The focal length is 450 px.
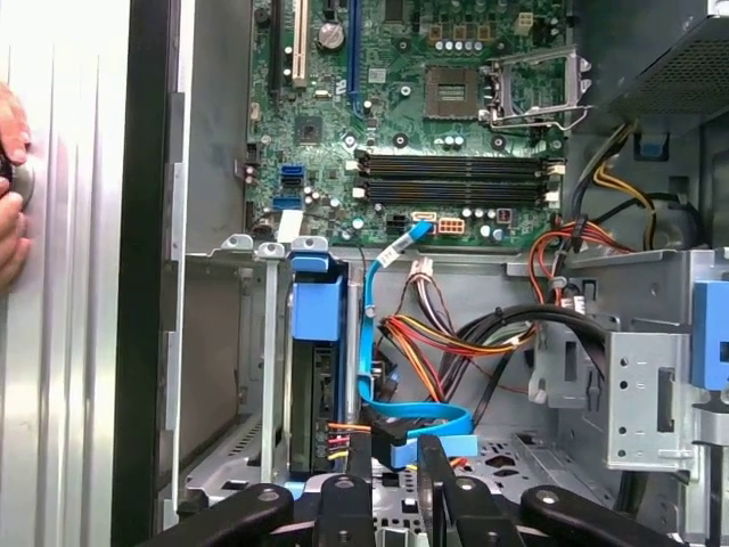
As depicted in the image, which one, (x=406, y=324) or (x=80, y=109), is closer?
(x=406, y=324)

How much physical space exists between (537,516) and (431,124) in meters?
0.30

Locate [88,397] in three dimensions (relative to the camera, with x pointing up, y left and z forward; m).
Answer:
(-0.099, 0.233, 0.376)

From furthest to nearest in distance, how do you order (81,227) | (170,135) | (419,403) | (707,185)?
(81,227)
(707,185)
(419,403)
(170,135)

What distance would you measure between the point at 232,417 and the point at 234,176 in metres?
0.18

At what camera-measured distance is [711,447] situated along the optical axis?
19.5cm

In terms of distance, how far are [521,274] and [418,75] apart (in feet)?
0.57

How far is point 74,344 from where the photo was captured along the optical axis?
377 mm

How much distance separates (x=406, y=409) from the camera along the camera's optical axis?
24.9 centimetres

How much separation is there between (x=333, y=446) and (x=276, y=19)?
12.61 inches

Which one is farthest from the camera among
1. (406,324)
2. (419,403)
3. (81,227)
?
(81,227)

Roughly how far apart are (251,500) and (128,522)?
0.442 ft

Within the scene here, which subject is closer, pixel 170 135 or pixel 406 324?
pixel 170 135

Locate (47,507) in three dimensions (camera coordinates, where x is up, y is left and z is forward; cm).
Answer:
(-19.3, 26.8, 37.7)

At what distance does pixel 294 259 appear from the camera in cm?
20.3

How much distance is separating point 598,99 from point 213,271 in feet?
0.94

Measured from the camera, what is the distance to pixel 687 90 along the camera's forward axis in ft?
0.89

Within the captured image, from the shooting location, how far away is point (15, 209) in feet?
1.18

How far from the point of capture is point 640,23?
0.834 ft

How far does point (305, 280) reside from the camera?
8.35 inches

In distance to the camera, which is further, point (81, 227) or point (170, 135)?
point (81, 227)

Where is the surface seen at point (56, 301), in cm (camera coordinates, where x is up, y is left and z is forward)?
(-1.9, 26.1, 37.8)

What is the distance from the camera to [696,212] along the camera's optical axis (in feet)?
1.11
